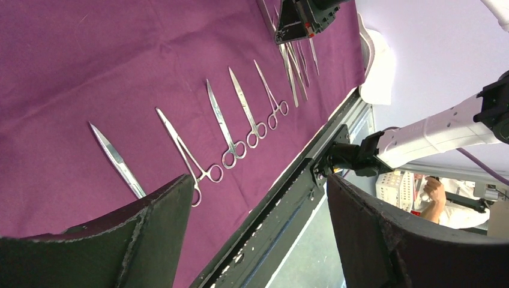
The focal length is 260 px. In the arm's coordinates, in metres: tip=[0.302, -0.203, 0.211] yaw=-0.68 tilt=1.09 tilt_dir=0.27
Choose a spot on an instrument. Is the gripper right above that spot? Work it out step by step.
Instrument: at (113, 156)
Going straight down, the gripper lands at: (125, 153)
Error right in the picture: about -0.013 m
Error up in the picture: about -0.001 m
Picture right, in the arm's axes = (cos(yaw), sin(yaw)) = (cos(-0.68), sin(-0.68)) = (0.778, -0.629)
Picture up, in the arm's axes = (-sin(yaw), cos(yaw)) = (0.629, 0.778)
Move = error right * picture right + error up * picture up = -0.013 * (0.778, -0.629) + (-0.001) * (0.629, 0.778) = (-0.011, 0.007) m
Target = tip + move = (0.302, -0.203) + (-0.011, 0.007) = (0.291, -0.196) m
Length of the move = sqrt((-0.011)^2 + 0.007^2) = 0.013 m
Lined up (within 0.02 m)? 0.013 < 0.02, so yes
